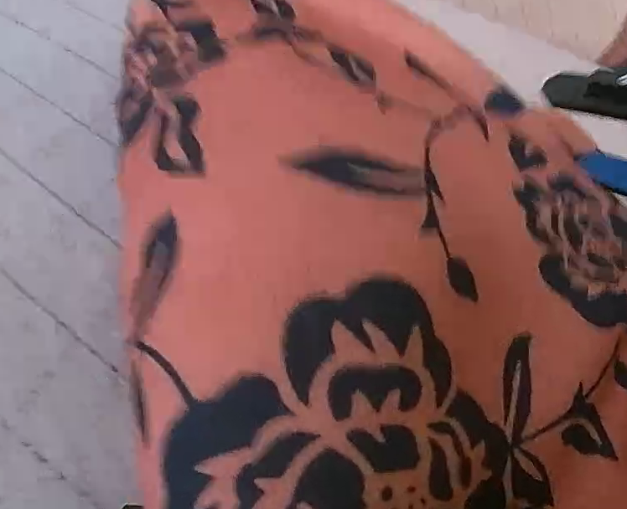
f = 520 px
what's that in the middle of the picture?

a piece of patterned cloth

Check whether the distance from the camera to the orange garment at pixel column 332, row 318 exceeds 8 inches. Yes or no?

no

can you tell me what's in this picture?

a piece of orange-pink fabric with dark floral designs fills most of the view, with a pale lined surface on the left and black and blue objects at the right edge.

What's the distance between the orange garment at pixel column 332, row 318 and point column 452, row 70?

5.1 inches

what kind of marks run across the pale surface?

thin dark lines

